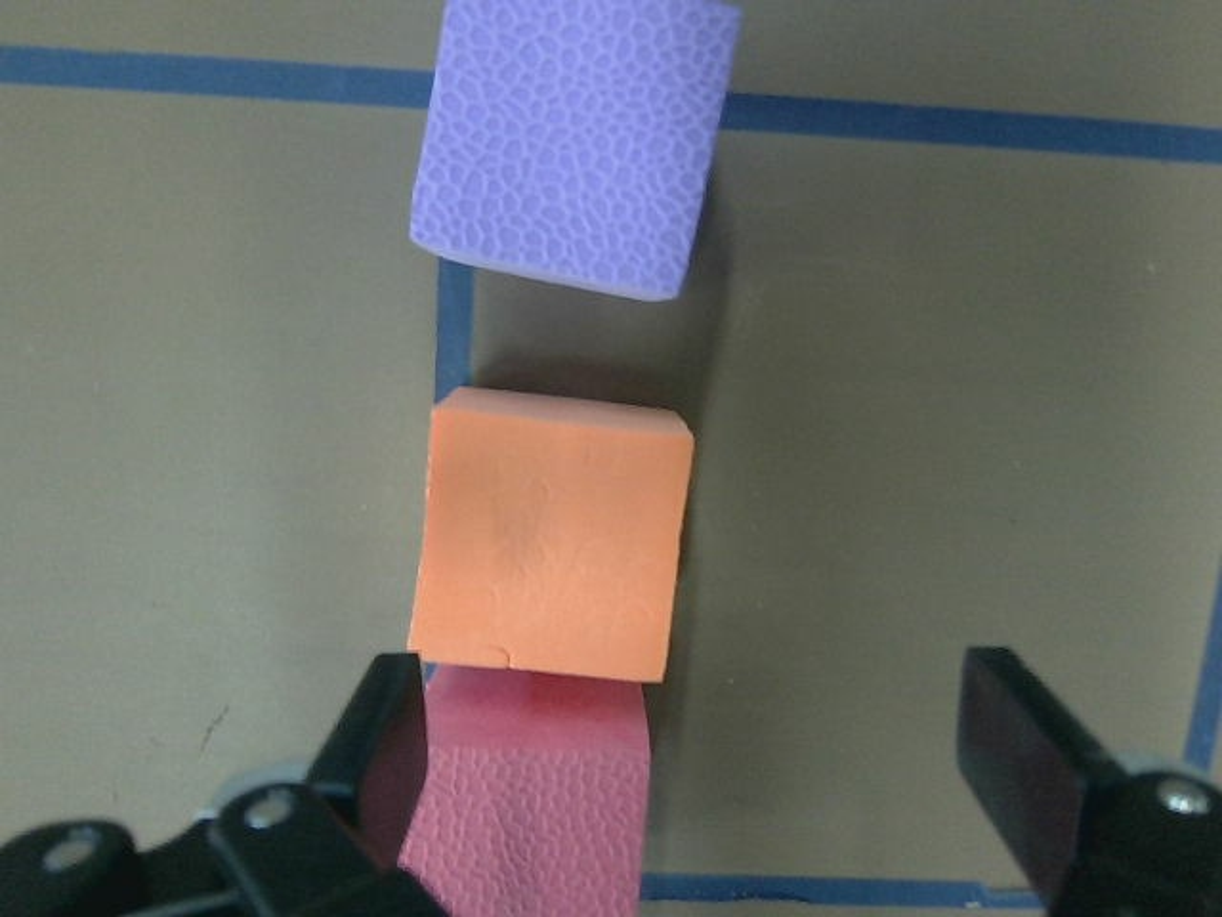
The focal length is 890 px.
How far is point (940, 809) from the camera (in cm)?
28.4
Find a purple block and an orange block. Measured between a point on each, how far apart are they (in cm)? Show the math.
Purple block: at (575, 109), depth: about 18.3 cm
Orange block: at (558, 495), depth: about 20.2 cm
Offset across the image: about 8.0 cm
Depth offset = 20.2 - 18.3 = 1.9 cm
Straight-line distance = sqrt(offset across the image^2 + depth offset^2) = sqrt(8.0^2 + 1.9^2) = 8.2 cm
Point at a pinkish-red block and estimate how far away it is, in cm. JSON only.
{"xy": [527, 826], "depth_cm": 21.7}
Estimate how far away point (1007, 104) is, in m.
0.25
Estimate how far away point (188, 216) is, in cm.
24.4
